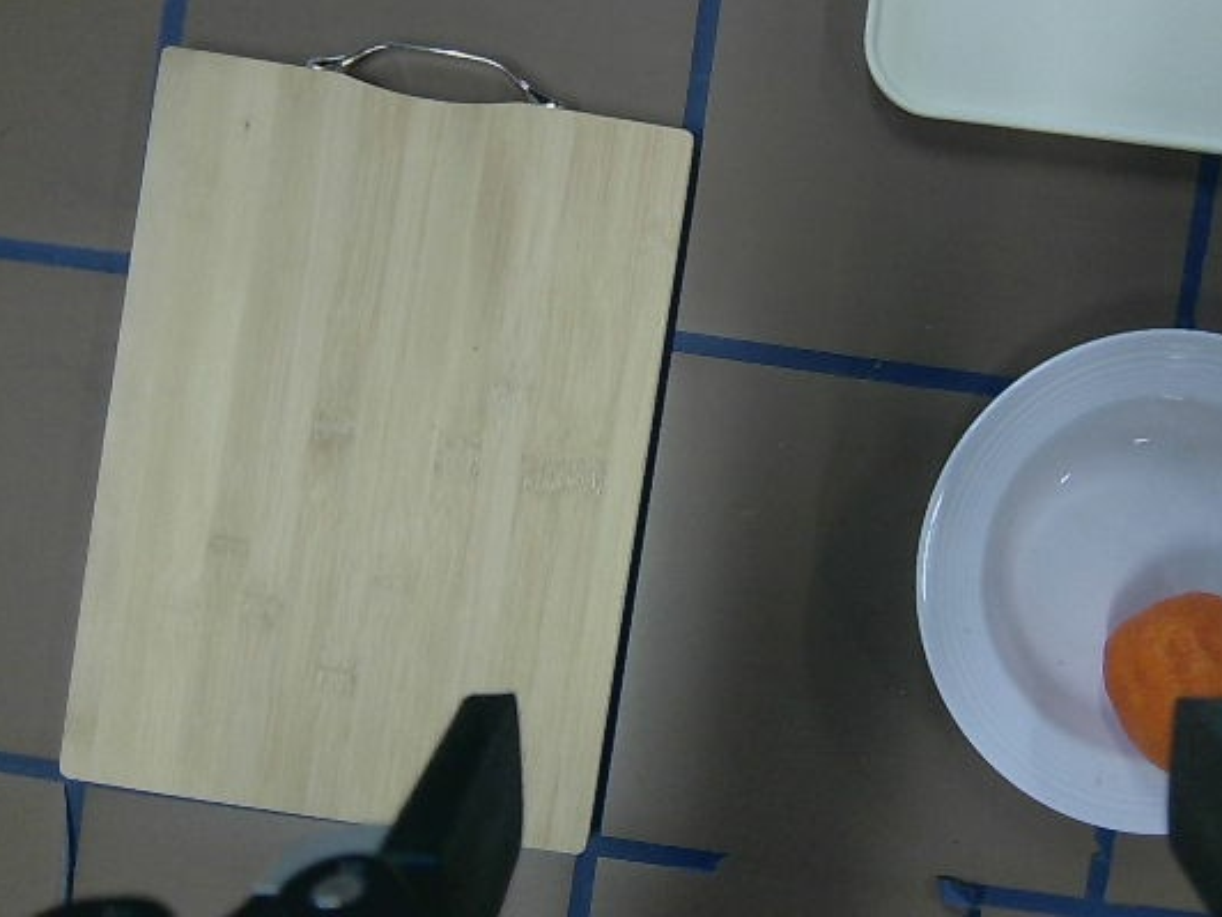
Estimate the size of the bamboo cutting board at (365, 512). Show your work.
Physical size ≈ 32.5 cm
Opposite edges: (320, 814), (427, 103)
Apparent size = √((427 − 320)² + (814 − 103)²) = 719 px
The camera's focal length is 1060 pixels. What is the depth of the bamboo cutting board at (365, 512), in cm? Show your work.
Distance from the camera = focal length × physical size ÷ apparent size = 1060 × 32.5 ÷ 719 = 47.9 cm
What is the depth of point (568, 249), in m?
0.480
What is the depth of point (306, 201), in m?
0.478
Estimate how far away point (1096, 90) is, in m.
0.493
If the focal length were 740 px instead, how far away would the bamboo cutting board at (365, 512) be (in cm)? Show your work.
Distance from the camera = focal length × physical size ÷ apparent size = 740 × 32.5 ÷ 719 = 33.4 cm
